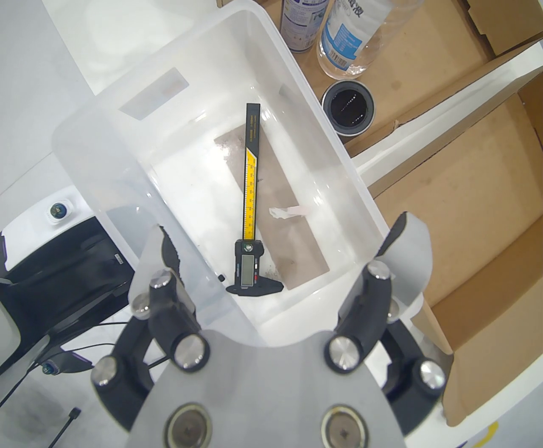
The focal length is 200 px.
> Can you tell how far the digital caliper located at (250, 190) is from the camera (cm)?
It's roughly 24.5 centimetres from the lens.
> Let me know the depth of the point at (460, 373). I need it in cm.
Somewhere near 24.8 centimetres.
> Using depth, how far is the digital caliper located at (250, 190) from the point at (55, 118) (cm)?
About 115.0 centimetres apart.
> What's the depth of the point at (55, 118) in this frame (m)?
0.806 metres, roughly.
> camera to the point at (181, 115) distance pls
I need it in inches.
Around 9.2 inches.
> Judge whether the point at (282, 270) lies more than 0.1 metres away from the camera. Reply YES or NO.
YES.
